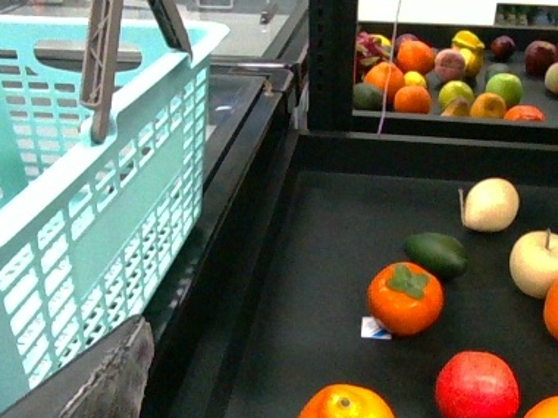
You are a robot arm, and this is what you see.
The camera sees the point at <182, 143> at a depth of 45.4 cm.
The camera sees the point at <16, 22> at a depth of 57.4 cm.
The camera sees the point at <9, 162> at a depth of 61.5 cm.
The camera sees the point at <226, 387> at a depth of 59.1 cm.
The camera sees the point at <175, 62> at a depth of 39.6 cm.
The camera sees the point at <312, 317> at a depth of 70.6 cm.
